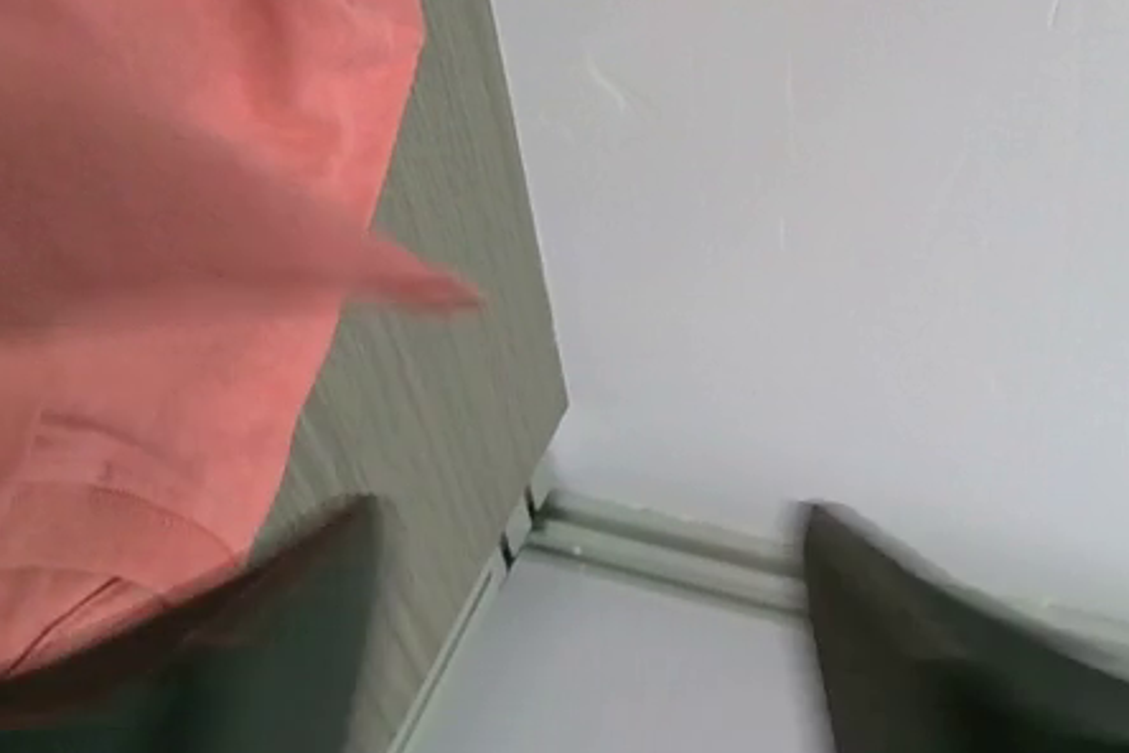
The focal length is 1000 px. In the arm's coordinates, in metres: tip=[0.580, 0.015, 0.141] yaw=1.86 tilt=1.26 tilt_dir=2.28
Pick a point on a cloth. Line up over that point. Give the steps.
Cloth: at (105, 34)
Where the gripper would land: (6, 404)
Error right in the image ≈ 0.041 m
Error up in the image ≈ 0.061 m
Image right, in the arm's axes = (cos(yaw), sin(yaw)) = (cos(1.86), sin(1.86)) = (-0.285, 0.958)
Image up, in the arm's axes = (-sin(yaw), cos(yaw)) = (-0.958, -0.285)
Move = error right · image right + error up · image up = 0.041 · (-0.285, 0.958) + 0.061 · (-0.958, -0.285) = (-0.070, 0.022) m
Goal = tip + move = (0.580, 0.015) + (-0.070, 0.022) = (0.510, 0.037) m
Length of the move = √((-0.070)² + 0.022²) = 0.073 m
Lined up to begin with (within 0.02 m)? 0.073 ≥ 0.02, so no
